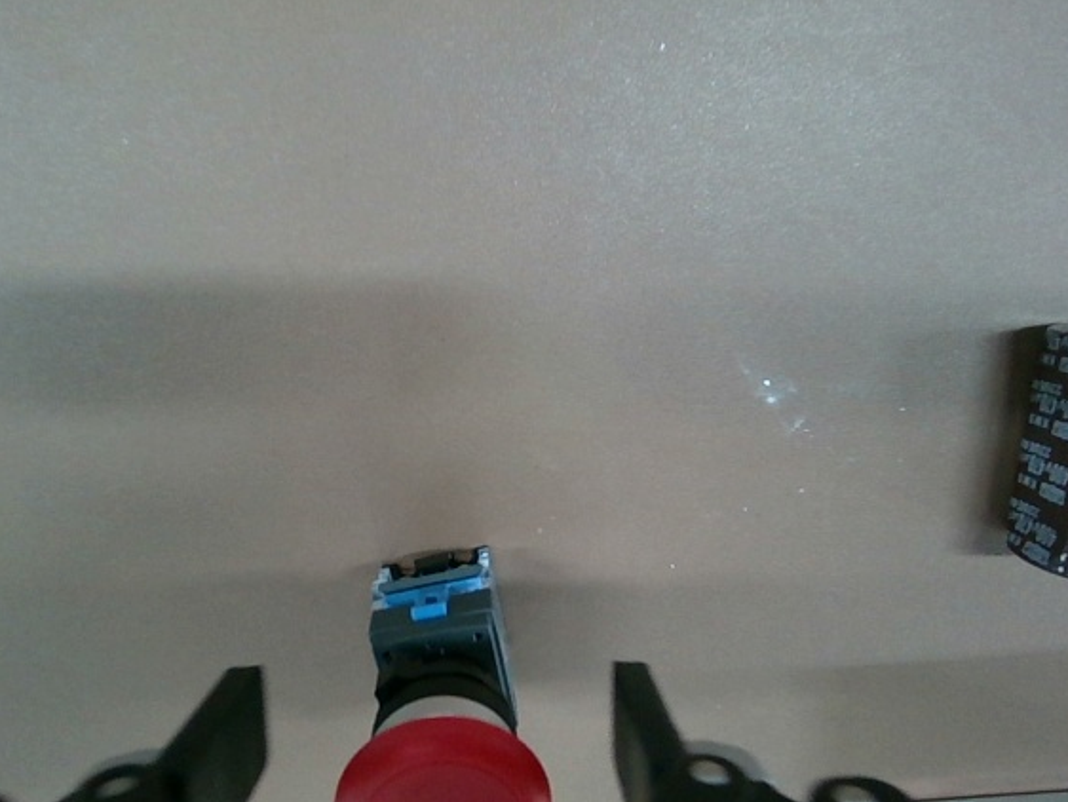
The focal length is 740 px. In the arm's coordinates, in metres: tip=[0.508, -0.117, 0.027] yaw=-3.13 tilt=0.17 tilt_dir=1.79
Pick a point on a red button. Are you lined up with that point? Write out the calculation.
Red button: pixel (441, 759)
Spot straight below the gripper: (440, 693)
Gap right in the image ~ 0.002 m
Gap up in the image ~ 0.014 m, after correcting for the viewing angle (in raw pixels, the point is below the landing spot)
Image right, in the arm's axes = (cos(yaw), sin(yaw)) = (cos(-3.13), sin(-3.13)) = (-1.000, -0.012)
Image up, in the arm's axes = (-sin(yaw), cos(yaw)) = (0.012, -1.000)
Move = gap right * image right + gap up * image up = 0.002 * (-1.000, -0.012) + 0.014 * (0.012, -1.000) = (-0.002, -0.014) m
Goal = tip + move = (0.508, -0.117) + (-0.002, -0.014) = (0.506, -0.131) m
Length of the move = sqrt((-0.002)**2 + (-0.014)**2) = 0.014 m
Lined up (within 0.02 m)? 0.014 < 0.02, so yes
